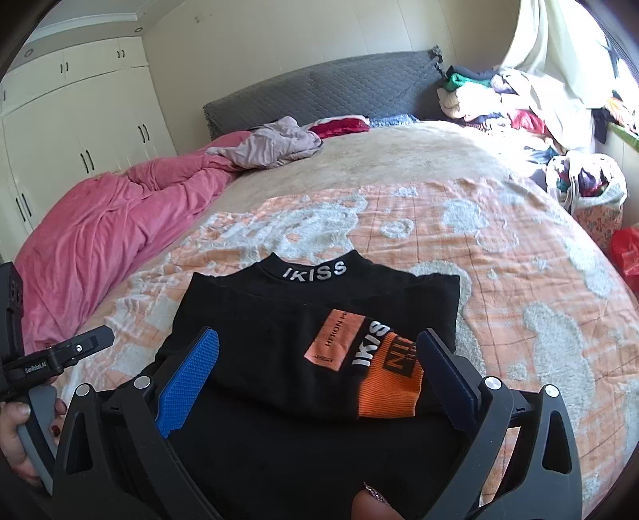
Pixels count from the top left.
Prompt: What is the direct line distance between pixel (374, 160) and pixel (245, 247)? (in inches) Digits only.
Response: 23.1

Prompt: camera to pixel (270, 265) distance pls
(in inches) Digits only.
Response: 14.8

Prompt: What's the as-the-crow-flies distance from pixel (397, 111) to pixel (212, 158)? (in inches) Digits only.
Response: 55.1

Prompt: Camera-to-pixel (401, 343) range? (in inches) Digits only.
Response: 8.3

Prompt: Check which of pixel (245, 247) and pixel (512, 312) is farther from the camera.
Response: pixel (245, 247)

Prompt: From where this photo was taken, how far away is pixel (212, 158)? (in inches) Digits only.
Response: 39.6

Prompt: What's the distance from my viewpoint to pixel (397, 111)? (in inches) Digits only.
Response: 61.0

